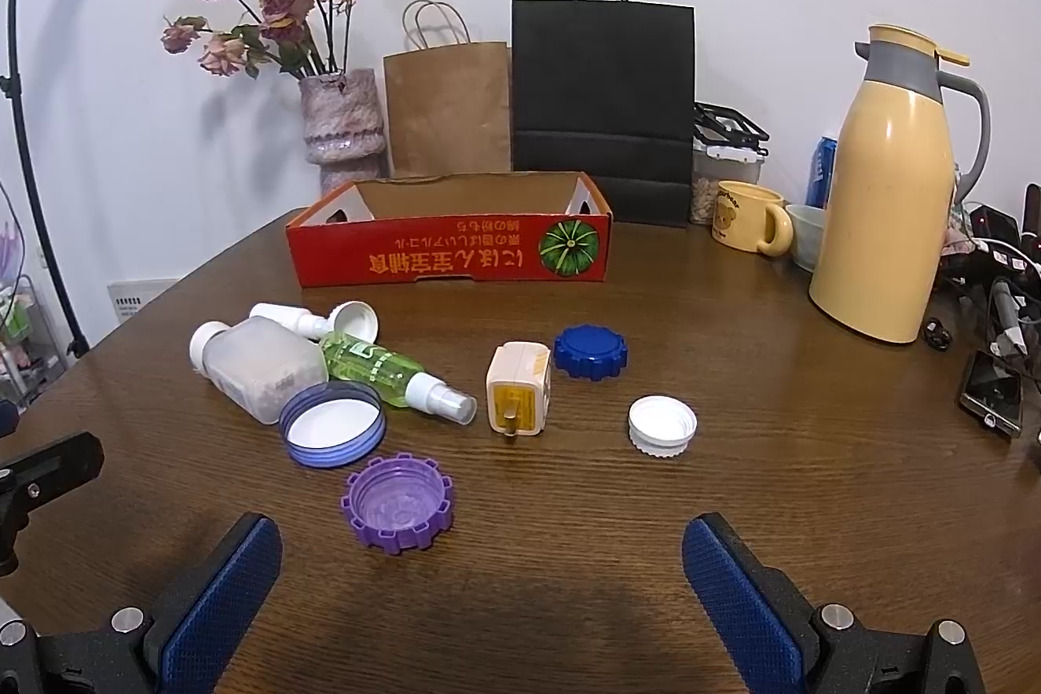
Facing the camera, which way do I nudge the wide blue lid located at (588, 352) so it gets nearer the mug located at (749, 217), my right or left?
Left.

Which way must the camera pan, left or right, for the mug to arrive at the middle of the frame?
Right.

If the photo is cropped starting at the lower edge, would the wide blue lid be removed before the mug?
Yes.

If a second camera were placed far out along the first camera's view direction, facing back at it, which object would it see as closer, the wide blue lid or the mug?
The mug.

